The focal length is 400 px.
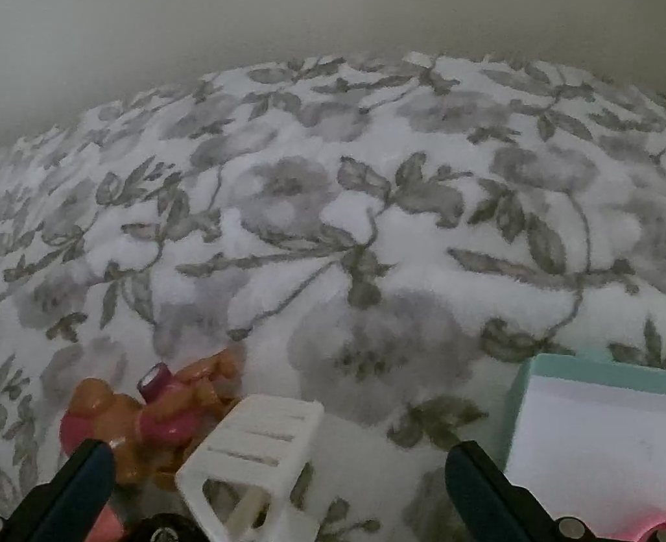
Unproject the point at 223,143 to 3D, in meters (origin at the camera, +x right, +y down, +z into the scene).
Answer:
(-0.078, -0.096, 0.280)

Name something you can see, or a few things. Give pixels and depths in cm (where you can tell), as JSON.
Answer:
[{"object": "bed cover", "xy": [335, 258], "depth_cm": 18.1}, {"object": "white slotted clip", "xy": [257, 452], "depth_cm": 10.4}, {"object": "pale green box", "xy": [659, 387]}]

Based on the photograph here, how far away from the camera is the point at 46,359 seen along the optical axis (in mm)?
192

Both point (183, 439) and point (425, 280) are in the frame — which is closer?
point (183, 439)

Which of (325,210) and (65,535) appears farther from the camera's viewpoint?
(325,210)

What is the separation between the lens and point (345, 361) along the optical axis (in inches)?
6.29

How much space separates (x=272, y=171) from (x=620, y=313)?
0.681ft

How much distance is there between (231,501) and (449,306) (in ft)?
0.378

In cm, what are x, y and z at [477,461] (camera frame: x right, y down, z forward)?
(3.8, 4.6, 8.8)

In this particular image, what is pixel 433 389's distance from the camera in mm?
146

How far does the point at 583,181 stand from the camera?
195mm

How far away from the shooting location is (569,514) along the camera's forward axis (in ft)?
0.345

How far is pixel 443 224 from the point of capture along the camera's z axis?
192 mm

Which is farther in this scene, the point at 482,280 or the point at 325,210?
the point at 325,210

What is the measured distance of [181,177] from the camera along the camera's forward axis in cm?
26.7

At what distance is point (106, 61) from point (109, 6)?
0.080 m

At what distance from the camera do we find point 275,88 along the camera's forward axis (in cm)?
31.8

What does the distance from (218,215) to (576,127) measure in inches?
9.63
